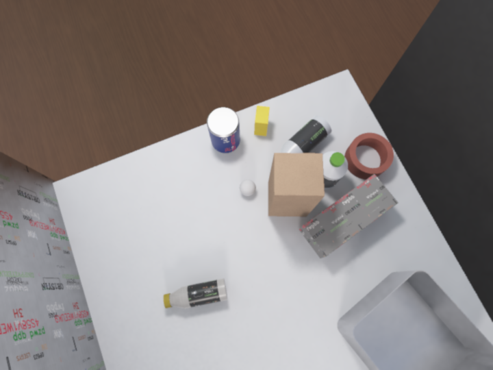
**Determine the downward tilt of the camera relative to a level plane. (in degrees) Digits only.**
74

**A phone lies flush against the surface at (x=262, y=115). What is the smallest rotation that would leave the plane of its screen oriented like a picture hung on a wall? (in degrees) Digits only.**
90

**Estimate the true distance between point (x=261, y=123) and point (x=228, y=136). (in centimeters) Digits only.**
9.5

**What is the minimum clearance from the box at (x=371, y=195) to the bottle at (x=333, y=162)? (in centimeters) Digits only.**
3.5

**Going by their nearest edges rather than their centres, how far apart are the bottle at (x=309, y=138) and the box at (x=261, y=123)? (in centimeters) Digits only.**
5.3

